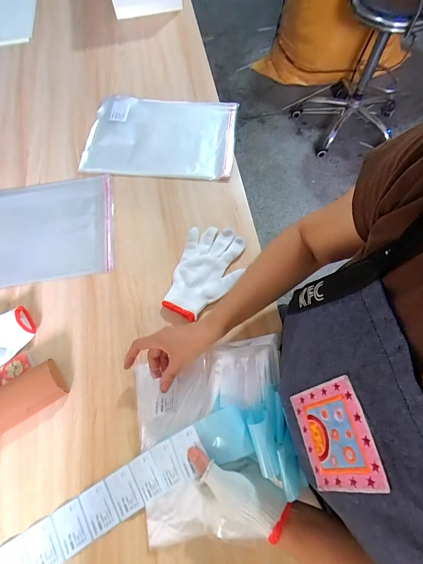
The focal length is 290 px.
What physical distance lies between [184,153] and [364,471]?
64.8 cm

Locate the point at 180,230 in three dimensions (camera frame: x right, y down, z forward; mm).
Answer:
(-64, -105, 597)

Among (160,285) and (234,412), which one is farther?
(160,285)

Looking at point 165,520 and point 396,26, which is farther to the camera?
point 396,26

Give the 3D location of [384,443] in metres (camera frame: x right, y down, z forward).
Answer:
(0.126, 0.118, 0.214)

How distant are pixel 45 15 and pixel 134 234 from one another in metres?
1.02

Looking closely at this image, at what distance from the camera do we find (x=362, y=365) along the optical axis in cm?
23.5

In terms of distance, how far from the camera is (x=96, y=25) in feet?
3.00

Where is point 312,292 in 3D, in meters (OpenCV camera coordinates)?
(0.103, 0.011, 0.297)

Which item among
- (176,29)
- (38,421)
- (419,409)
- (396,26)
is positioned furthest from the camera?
(396,26)

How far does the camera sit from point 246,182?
1.61 meters

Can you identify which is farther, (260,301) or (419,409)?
(260,301)

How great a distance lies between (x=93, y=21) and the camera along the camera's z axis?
90.9 centimetres

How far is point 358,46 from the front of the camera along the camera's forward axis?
2.15 meters

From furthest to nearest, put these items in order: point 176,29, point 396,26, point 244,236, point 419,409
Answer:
point 396,26, point 176,29, point 244,236, point 419,409

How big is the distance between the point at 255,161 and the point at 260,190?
202 millimetres

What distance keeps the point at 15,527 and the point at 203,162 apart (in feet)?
2.33

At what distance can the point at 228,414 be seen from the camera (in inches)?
15.66

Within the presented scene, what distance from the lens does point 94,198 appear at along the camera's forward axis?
0.62 metres

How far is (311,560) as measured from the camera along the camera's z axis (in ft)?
1.03

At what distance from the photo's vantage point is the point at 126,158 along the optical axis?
652 millimetres

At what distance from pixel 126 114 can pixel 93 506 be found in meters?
0.77

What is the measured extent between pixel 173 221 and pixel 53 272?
26.8cm
